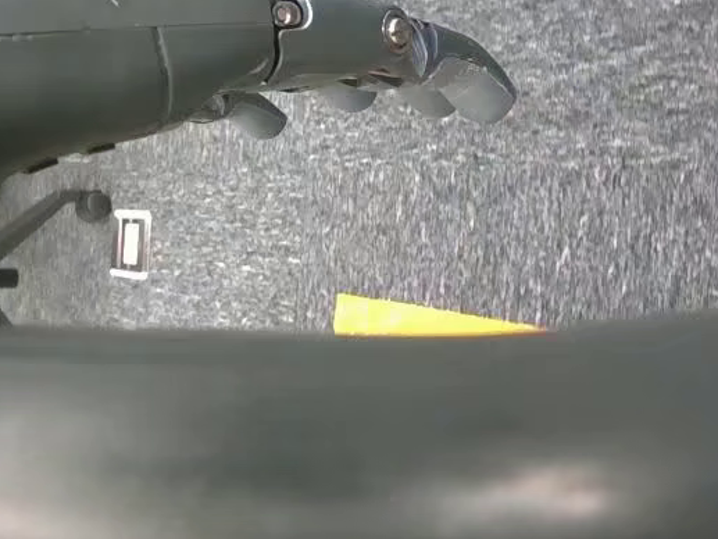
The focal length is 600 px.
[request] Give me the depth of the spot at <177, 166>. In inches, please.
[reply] The camera is 22.0 inches from the spot at <177, 166>.
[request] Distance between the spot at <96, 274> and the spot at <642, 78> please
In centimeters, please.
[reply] They're about 55.6 centimeters apart.
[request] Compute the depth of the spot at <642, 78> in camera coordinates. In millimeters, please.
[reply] Its depth is about 315 millimeters.
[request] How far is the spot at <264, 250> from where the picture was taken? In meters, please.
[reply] It's 0.489 meters away.
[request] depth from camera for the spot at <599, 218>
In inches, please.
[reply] Approximately 13.1 inches.
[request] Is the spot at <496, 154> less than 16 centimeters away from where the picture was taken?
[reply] No
